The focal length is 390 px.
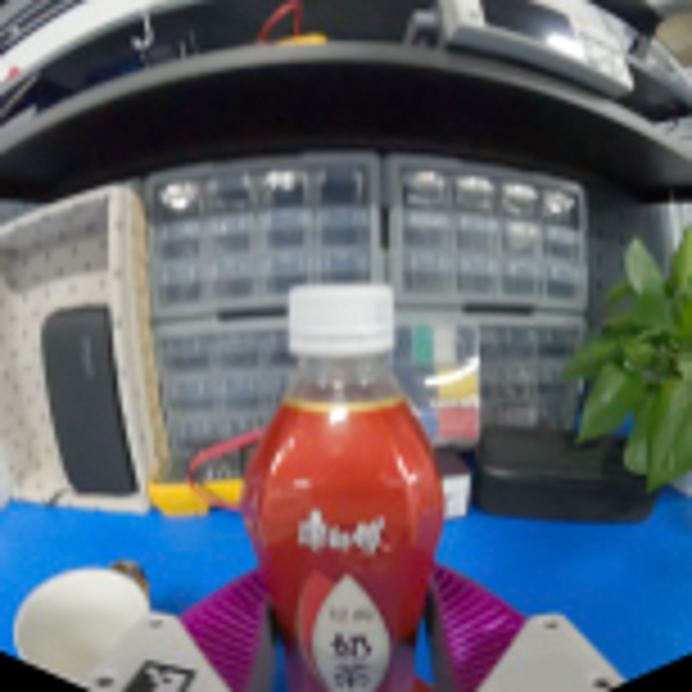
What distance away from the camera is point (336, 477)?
0.294 ft

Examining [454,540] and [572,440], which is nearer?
[454,540]

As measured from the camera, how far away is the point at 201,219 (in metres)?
0.426

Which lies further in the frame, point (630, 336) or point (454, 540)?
point (630, 336)

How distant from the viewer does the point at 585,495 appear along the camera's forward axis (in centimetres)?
31.1

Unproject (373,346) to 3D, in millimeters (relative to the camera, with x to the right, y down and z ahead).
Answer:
(7, 0, 105)

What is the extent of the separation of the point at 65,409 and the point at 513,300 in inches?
21.42

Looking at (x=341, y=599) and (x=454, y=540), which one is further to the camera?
(x=454, y=540)

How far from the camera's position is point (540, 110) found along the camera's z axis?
33.7cm

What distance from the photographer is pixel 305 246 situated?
17.38 inches

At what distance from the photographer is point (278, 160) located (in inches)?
16.44

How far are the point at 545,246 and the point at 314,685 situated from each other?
0.508m

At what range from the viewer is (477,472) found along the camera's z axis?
35.7cm

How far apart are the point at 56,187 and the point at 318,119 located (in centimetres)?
47.3

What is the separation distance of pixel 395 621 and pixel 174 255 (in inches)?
17.42

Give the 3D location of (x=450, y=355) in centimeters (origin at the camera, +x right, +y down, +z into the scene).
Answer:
(11.3, 0.8, 42.0)

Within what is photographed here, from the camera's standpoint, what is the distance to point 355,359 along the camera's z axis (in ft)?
0.343

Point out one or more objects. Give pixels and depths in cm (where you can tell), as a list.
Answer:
- blue counter (680,558)
- dark shelf (296,92): 35.5 cm
- clear plastic bottle (346,549)
- white cap (341,332): 10.2 cm
